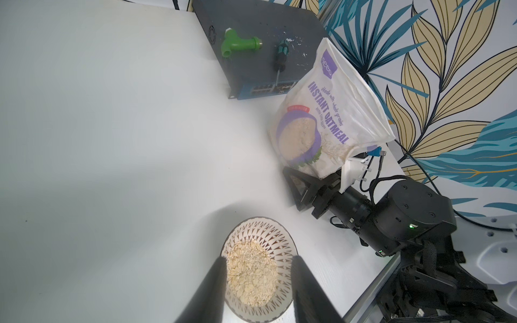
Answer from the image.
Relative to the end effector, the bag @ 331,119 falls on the right.
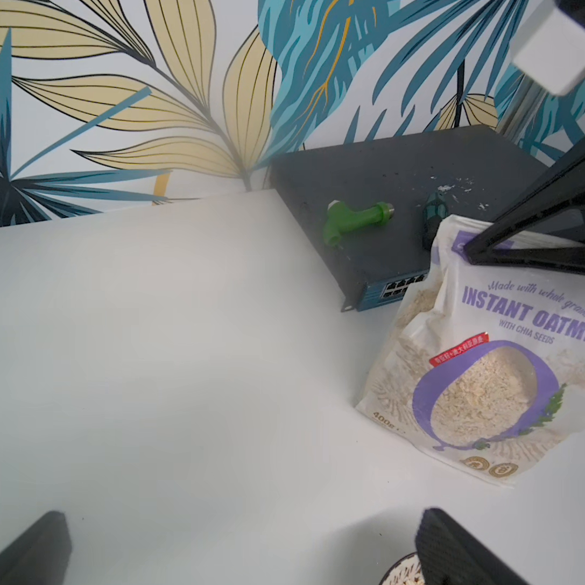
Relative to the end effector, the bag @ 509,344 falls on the right.
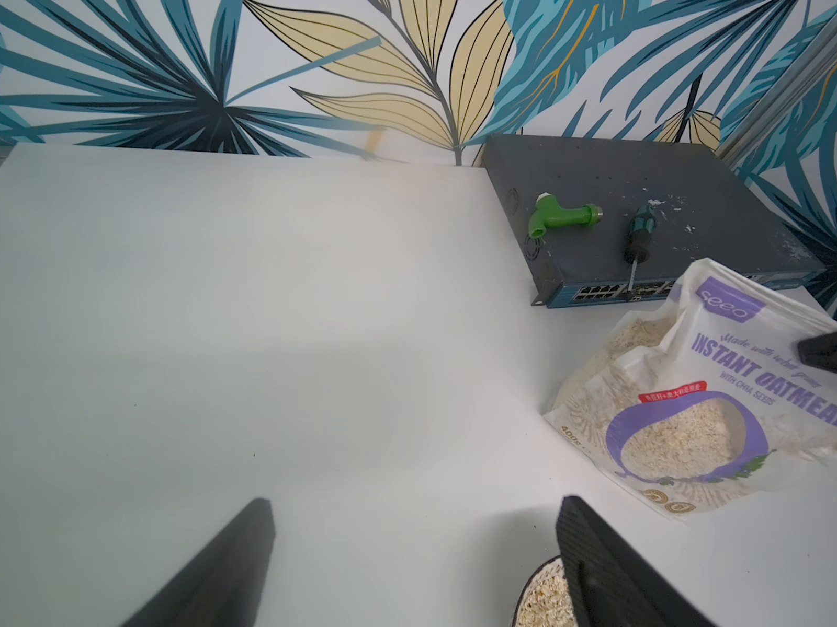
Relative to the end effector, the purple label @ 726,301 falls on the right.
